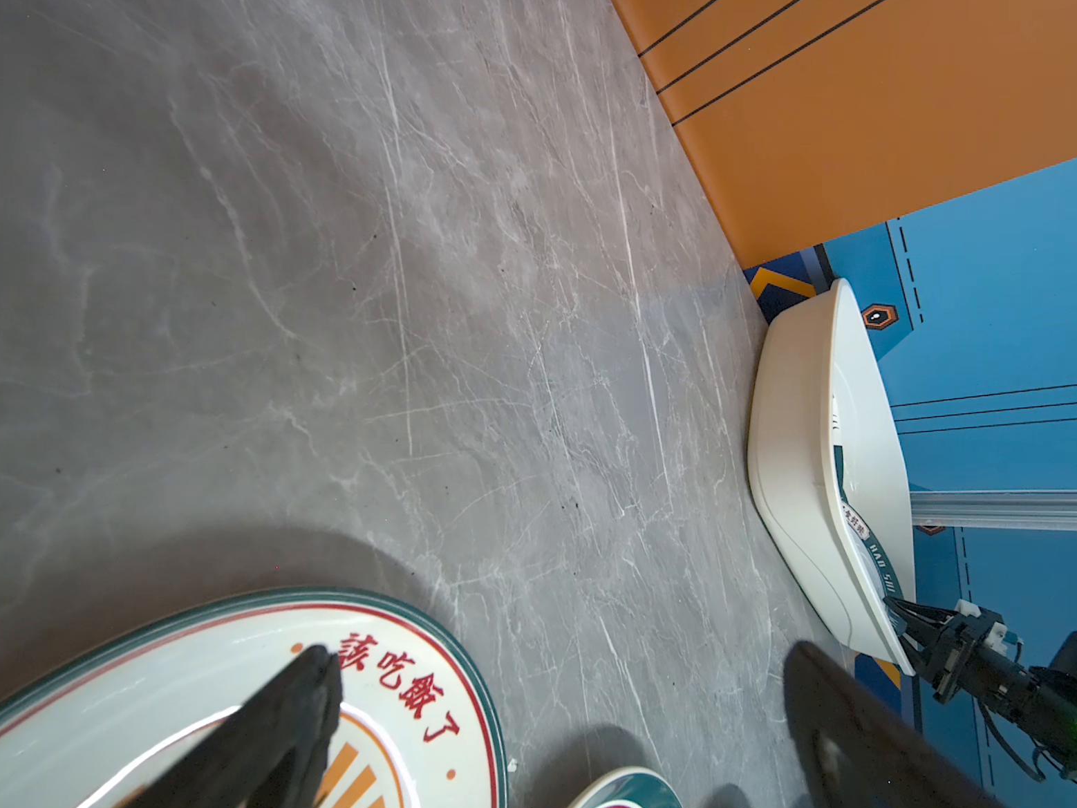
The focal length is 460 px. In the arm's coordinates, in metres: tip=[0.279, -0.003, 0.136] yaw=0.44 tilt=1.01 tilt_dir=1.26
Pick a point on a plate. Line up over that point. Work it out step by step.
Plate: at (50, 763)
Where the gripper would land: (334, 605)
Error right in the picture ≈ -0.064 m
Error up in the picture ≈ -0.027 m
Picture right, in the arm's axes = (cos(yaw), sin(yaw)) = (cos(0.44), sin(0.44)) = (0.905, 0.426)
Picture up, in the arm's axes = (-sin(yaw), cos(yaw)) = (-0.426, 0.905)
Move = error right * picture right + error up * picture up = -0.064 * (0.905, 0.426) + (-0.027) * (-0.426, 0.905) = (-0.046, -0.052) m
Target = tip + move = (0.279, -0.003) + (-0.046, -0.052) = (0.233, -0.055) m
Length of the move = sqrt((-0.046)^2 + (-0.052)^2) = 0.069 m
Lined up to begin with (within 0.02 m)? 0.069 >= 0.02, so no
